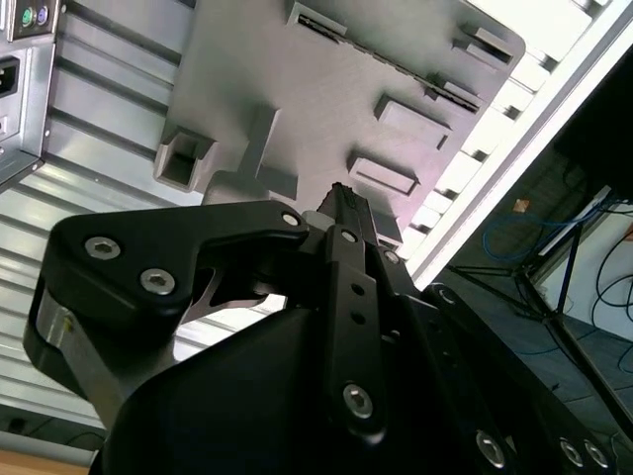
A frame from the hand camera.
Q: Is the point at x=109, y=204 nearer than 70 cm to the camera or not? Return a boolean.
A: True
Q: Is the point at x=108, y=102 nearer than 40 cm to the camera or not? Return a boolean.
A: True
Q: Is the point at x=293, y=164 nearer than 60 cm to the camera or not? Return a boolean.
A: True
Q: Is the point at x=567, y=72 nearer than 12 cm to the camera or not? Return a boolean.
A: False
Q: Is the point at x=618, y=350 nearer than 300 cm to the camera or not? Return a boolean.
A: True
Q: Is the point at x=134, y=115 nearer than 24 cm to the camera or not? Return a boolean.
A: False
